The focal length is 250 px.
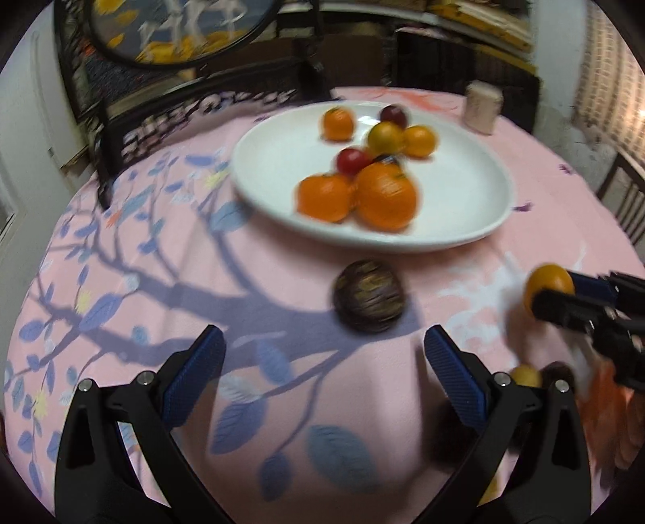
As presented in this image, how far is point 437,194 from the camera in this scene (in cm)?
19.9

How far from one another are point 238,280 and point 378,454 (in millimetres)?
126

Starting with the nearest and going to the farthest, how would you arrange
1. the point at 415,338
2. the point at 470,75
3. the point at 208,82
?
the point at 415,338 < the point at 208,82 < the point at 470,75

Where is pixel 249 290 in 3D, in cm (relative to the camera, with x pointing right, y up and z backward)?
(-4.4, -2.1, -14.4)

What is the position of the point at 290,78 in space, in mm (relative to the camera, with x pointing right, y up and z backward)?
(-54, 297, -337)

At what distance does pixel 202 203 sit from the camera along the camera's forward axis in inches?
8.01

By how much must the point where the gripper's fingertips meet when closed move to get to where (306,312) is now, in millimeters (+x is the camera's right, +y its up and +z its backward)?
(-9, 3, -6)

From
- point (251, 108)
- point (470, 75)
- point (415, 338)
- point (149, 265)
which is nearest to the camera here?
point (415, 338)

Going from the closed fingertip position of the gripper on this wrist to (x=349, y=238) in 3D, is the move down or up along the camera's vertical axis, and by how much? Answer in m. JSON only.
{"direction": "up", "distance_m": 0.044}

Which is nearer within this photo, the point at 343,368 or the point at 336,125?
the point at 343,368

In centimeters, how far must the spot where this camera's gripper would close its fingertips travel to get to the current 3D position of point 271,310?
3.0

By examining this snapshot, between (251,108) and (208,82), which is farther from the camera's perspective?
(251,108)

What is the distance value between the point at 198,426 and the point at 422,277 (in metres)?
0.157

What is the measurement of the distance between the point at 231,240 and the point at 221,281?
1.38 inches

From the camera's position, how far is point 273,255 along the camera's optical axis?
0.527 ft

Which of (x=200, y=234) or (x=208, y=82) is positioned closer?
(x=200, y=234)

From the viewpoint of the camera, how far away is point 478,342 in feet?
0.389

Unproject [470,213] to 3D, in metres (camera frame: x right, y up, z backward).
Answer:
(0.123, 0.035, -0.178)

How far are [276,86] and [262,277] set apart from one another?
1.149 feet

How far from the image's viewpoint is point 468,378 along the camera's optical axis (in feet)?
0.227

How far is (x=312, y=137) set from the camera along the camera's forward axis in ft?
0.865

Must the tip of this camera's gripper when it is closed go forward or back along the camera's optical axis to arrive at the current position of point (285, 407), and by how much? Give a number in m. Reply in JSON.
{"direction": "back", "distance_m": 0.027}

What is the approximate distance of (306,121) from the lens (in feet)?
0.877

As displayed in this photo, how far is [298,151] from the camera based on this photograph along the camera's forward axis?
0.244m

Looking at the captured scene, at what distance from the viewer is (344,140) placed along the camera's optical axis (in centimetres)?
26.1

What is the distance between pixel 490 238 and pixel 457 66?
2.266m

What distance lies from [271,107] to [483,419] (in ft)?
1.481
